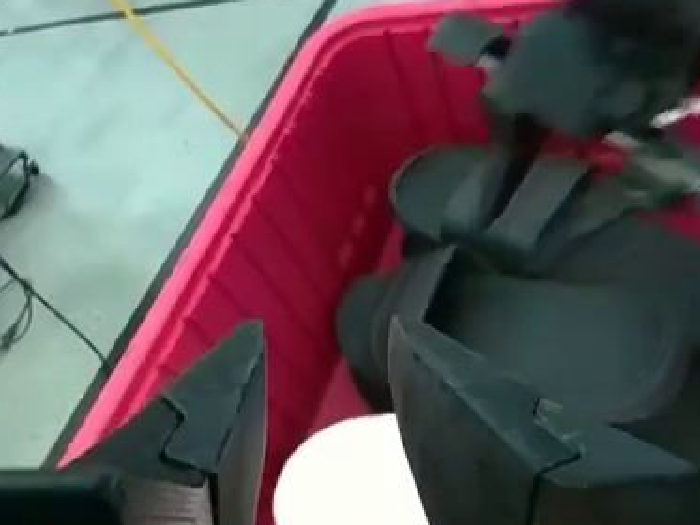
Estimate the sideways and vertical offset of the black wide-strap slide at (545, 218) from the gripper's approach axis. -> 16.5 centimeters to the right, 6.8 centimeters down
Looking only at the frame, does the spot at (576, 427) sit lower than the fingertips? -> yes
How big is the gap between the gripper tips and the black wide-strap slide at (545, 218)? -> approx. 32.3 centimeters
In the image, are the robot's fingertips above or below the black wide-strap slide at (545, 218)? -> below
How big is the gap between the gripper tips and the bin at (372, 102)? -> approx. 41.7 centimeters
